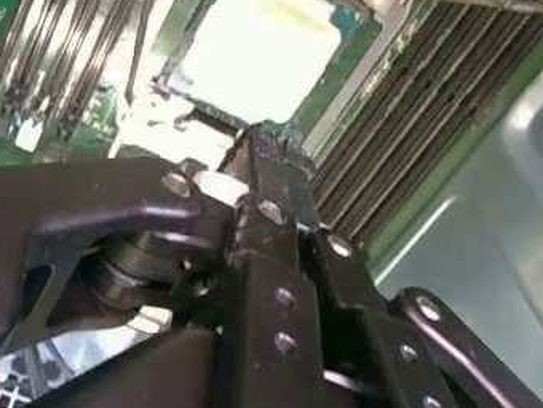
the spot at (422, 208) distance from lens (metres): 0.26
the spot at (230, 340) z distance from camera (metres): 0.08
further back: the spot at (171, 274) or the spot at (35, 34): spot at (35, 34)
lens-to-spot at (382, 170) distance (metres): 0.25
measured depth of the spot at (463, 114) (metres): 0.23
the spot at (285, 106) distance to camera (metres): 0.22
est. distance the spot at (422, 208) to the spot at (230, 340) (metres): 0.19
